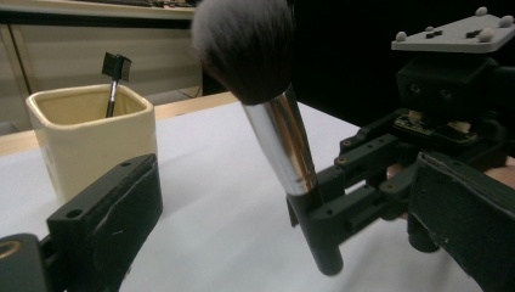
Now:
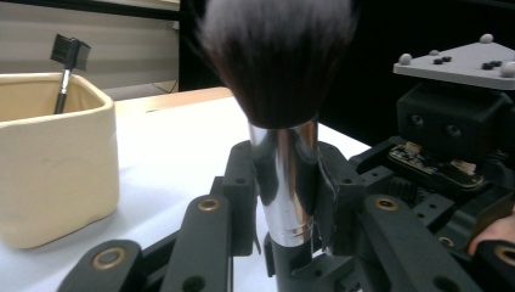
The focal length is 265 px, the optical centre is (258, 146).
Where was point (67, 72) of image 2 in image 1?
[114, 83]
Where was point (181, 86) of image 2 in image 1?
[205, 91]
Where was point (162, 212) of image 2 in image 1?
[195, 200]
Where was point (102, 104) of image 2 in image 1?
[144, 107]
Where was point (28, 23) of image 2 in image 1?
[69, 43]
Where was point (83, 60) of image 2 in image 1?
[126, 72]
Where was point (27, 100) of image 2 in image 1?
[85, 108]
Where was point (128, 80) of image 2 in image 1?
[155, 88]
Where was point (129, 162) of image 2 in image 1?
[166, 158]
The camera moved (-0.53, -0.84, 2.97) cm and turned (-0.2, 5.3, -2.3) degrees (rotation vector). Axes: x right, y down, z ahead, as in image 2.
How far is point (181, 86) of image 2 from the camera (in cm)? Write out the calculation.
In image 1: (205, 91)
Lens distortion: small
Without the rotation = (205, 91) rotated by (0.2, -5.3, 2.3) degrees = (181, 86)
Disparity in x = 181 - 181 = 0 px, too small to triangulate
Estimated depth ≈ 141.3 cm
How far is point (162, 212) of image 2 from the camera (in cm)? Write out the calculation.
In image 1: (195, 200)
Lens distortion: small
Without the rotation = (195, 200) rotated by (0.2, -5.3, 2.3) degrees = (166, 197)
Disparity in y = 197 - 212 = -15 px
Pixels from centre = 197 - 146 = 51 px
Depth = (focal length * move down - pixels from centre * move ahead) / disparity = (265 * (-0.84) - 51 * 2.97) / (-15) = (-222.6 - 151.47) / (-15) = -374.07 / (-15) = 24.9 cm
